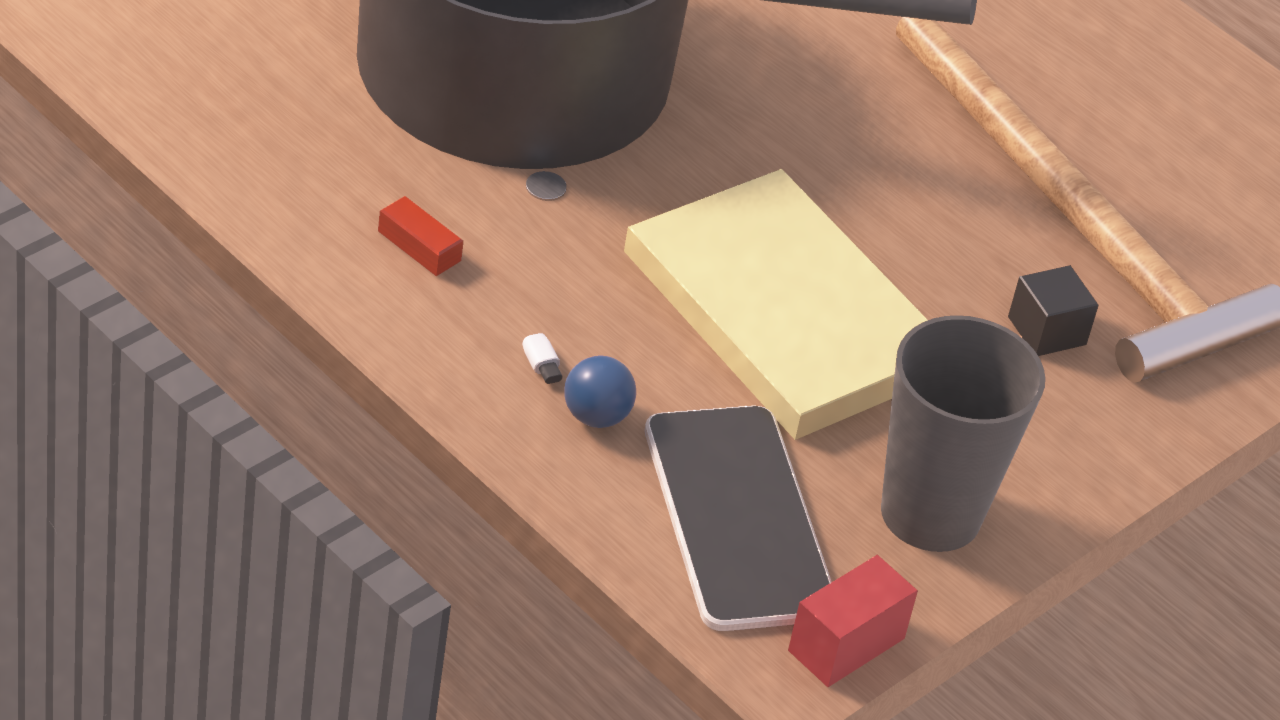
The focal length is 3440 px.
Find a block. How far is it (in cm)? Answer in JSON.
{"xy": [420, 235], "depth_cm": 197.1}
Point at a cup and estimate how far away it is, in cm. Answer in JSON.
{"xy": [948, 450], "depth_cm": 180.5}
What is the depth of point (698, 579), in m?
1.83
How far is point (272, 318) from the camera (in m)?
1.97
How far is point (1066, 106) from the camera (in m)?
2.15
